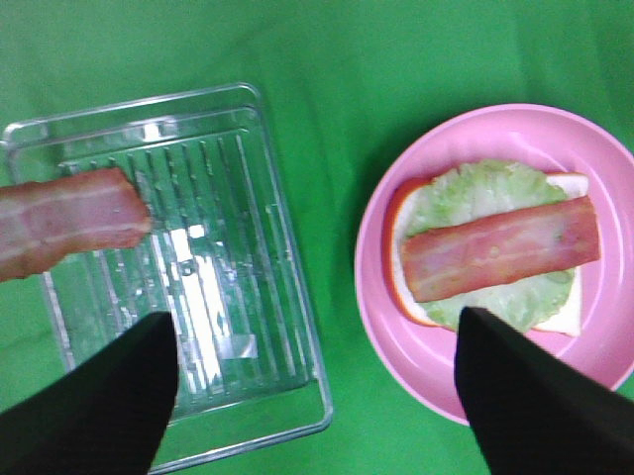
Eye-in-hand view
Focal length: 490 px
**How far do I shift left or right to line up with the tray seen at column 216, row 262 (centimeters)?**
left by 6.1 centimeters

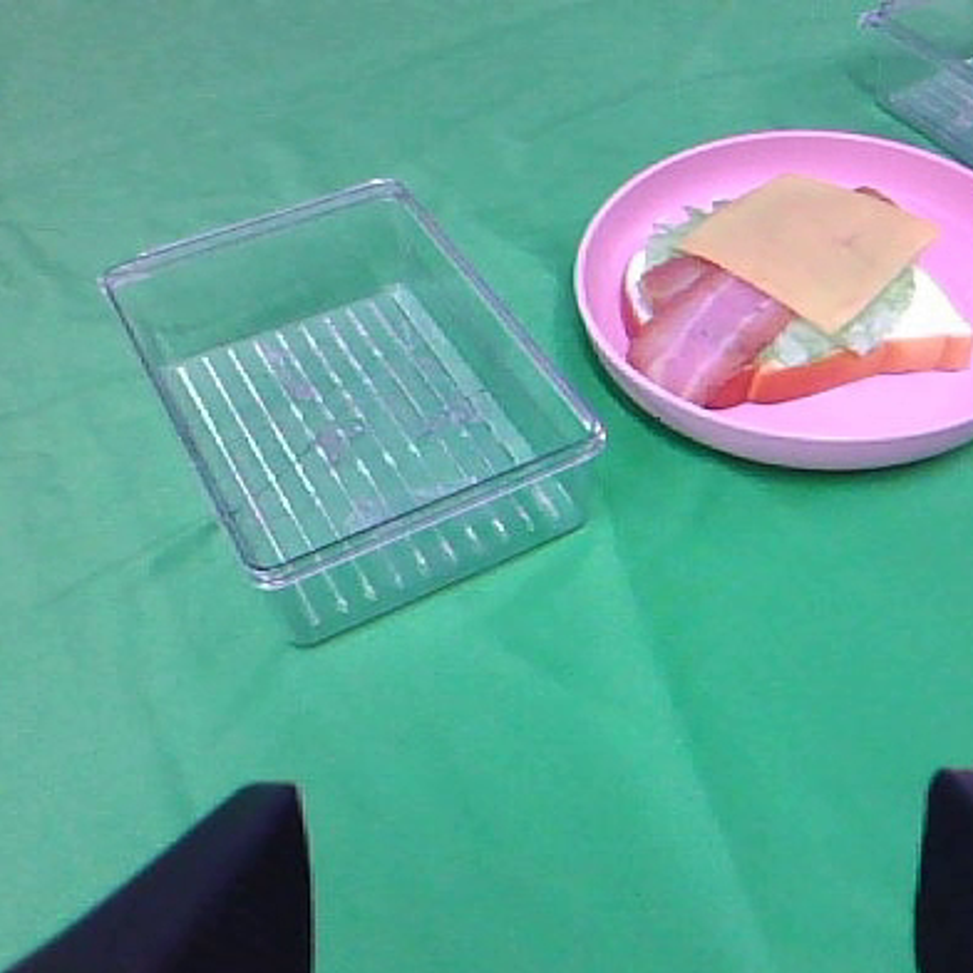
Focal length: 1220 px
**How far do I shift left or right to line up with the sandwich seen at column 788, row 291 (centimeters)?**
right by 8.0 centimeters

